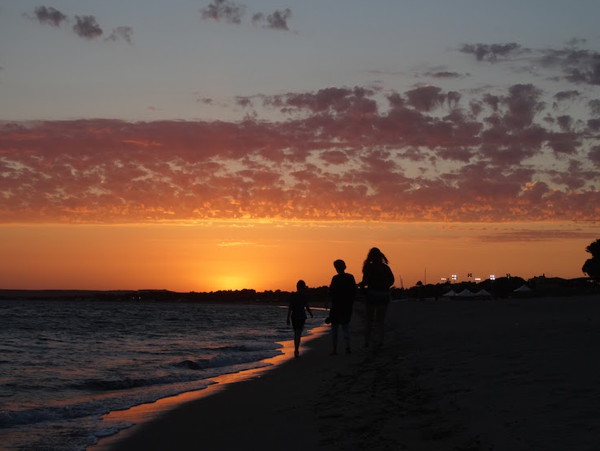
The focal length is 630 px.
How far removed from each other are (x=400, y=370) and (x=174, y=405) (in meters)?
4.11

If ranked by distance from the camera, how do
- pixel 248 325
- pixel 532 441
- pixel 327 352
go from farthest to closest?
pixel 248 325
pixel 327 352
pixel 532 441

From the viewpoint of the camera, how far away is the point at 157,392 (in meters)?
13.3

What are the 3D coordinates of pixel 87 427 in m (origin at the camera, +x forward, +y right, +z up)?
(9.46, -3.18, -3.02)

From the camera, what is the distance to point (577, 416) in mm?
5583

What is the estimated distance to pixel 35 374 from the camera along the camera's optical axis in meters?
16.3

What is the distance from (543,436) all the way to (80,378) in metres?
12.9

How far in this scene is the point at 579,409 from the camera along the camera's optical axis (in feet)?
19.2

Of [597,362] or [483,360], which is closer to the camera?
[597,362]

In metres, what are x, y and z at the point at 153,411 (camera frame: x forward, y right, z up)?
(10.70, -2.48, -3.16)

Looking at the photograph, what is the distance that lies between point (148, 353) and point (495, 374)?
16.8m

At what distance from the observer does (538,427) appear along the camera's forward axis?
17.7 feet

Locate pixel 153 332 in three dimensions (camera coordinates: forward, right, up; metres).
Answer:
(38.29, -8.89, -6.49)

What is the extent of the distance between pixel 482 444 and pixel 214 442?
3.47 meters

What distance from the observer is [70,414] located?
35.2ft

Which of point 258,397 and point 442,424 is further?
point 258,397

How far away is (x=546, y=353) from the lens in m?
9.84

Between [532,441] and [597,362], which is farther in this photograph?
[597,362]

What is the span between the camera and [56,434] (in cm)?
897

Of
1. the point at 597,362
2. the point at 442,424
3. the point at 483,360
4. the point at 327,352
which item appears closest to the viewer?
the point at 442,424

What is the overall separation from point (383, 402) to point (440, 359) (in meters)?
3.64

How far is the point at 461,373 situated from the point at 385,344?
7535 mm

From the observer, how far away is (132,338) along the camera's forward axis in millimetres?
31983
